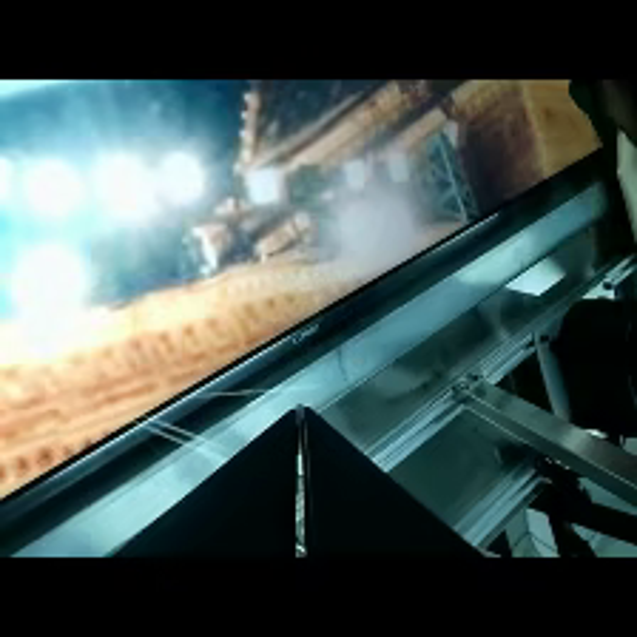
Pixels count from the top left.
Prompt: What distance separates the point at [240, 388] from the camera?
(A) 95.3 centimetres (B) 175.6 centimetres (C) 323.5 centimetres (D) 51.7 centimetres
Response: D

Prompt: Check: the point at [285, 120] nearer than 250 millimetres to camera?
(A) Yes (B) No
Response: B

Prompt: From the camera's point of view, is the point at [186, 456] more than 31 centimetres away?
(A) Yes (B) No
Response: A

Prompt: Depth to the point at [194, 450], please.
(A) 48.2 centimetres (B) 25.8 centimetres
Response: A

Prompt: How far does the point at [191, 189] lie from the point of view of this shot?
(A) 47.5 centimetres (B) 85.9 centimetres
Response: A

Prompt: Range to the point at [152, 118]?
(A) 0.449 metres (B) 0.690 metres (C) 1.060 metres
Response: A

